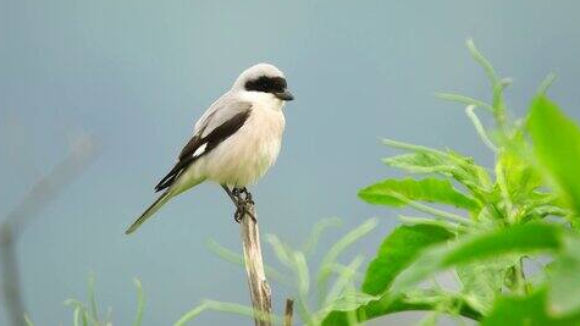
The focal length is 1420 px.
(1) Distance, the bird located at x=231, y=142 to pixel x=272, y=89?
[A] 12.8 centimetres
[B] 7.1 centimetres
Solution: [B]
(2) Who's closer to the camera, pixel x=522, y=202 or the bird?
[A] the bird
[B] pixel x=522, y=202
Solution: [B]
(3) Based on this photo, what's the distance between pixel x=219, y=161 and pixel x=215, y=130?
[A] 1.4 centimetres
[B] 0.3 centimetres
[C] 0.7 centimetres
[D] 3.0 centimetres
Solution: [D]
